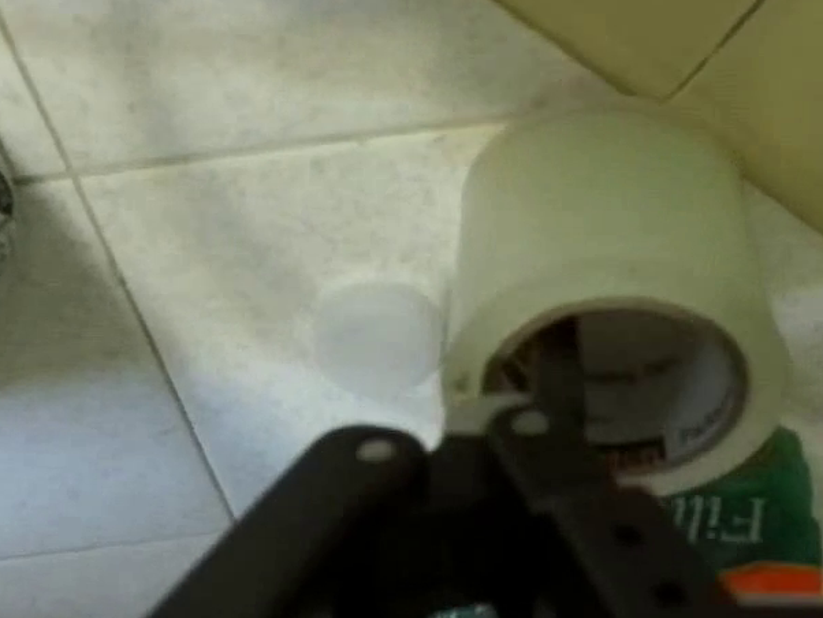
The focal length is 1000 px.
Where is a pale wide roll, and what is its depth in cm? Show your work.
Position in the image: (606, 246)
Opposite edges: (456, 275), (770, 315)
Size in pixels = sqrt((770 - 456)**2 + (315 - 275)**2) = 317 px
Actual size ~ 5.0 cm
Distance = focal length * actual size / size in pixels = 1000 * 5.0 / 317 = 15.8 cm
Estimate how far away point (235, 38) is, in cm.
17.5
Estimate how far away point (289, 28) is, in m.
0.175
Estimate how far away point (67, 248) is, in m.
0.201
